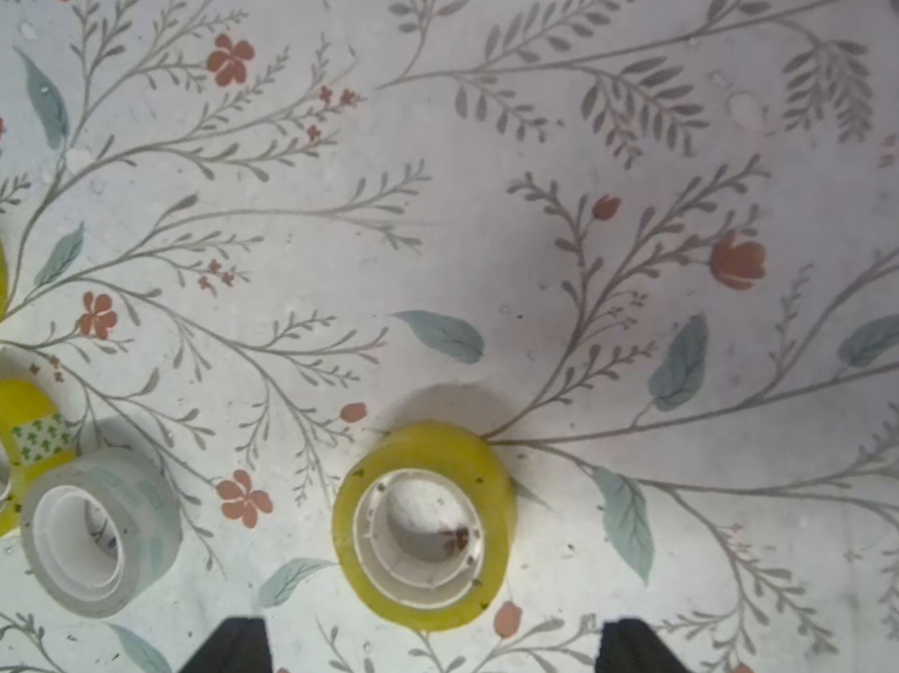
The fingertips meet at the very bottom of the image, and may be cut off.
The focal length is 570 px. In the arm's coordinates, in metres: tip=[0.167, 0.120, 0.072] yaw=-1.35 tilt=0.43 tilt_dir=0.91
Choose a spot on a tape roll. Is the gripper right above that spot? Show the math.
Tape roll: at (423, 519)
Where the gripper would land: (488, 523)
Offset right in the picture ≈ -0.022 m
Offset up in the picture ≈ -0.010 m
Picture right, in the arm's axes = (cos(yaw), sin(yaw)) = (cos(-1.35), sin(-1.35)) = (0.219, -0.976)
Picture up, in the arm's axes = (-sin(yaw), cos(yaw)) = (0.976, 0.219)
Move = offset right · picture right + offset up · picture up = -0.022 · (0.219, -0.976) + (-0.010) · (0.976, 0.219) = (-0.015, 0.019) m
Target = tip + move = (0.167, 0.120) + (-0.015, 0.019) = (0.152, 0.139) m
Distance to move = √((-0.015)² + 0.019²) = 0.024 m
Lined up (within 0.02 m)? 0.024 ≥ 0.02, so no
